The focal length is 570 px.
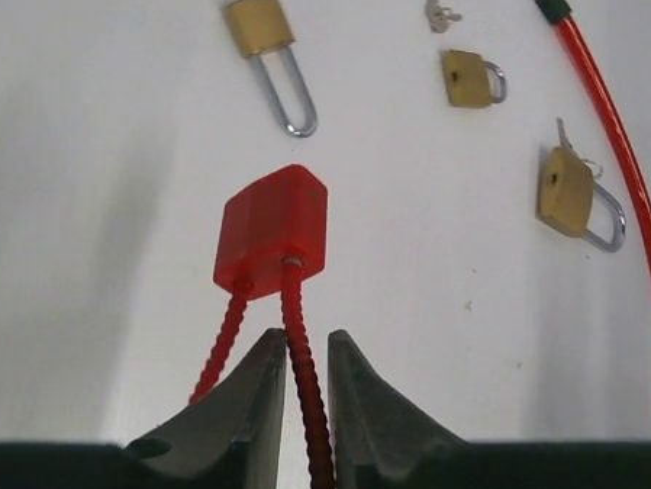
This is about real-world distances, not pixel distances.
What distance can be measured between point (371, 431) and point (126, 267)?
0.180m

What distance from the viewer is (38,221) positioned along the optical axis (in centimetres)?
21.9

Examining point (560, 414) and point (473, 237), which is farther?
point (560, 414)

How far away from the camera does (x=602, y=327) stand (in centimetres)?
44.4

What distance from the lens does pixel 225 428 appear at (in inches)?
3.26

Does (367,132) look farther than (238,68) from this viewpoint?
Yes

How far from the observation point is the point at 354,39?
0.336 metres

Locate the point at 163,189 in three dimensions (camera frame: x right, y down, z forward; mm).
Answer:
(-72, -24, 251)

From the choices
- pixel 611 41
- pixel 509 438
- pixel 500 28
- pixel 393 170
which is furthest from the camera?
pixel 611 41

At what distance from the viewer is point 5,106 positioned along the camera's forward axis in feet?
0.718

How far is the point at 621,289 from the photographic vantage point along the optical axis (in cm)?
46.9

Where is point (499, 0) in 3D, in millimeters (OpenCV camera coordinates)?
(130, -183, 432)

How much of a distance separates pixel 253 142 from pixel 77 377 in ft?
0.448

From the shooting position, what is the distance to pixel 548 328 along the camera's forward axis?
0.402 meters

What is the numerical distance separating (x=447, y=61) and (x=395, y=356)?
19.6 cm

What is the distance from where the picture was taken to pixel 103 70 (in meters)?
0.244

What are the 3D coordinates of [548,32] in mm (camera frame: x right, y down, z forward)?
(182, -172, 467)

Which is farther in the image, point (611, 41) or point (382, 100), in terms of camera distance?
point (611, 41)

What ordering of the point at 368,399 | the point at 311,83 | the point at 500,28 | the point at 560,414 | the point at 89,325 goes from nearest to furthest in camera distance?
the point at 368,399
the point at 89,325
the point at 311,83
the point at 560,414
the point at 500,28

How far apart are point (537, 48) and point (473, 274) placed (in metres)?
0.208

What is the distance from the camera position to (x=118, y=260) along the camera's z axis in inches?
9.23

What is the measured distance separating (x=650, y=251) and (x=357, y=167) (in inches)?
13.07

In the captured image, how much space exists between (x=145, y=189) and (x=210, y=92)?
61 millimetres
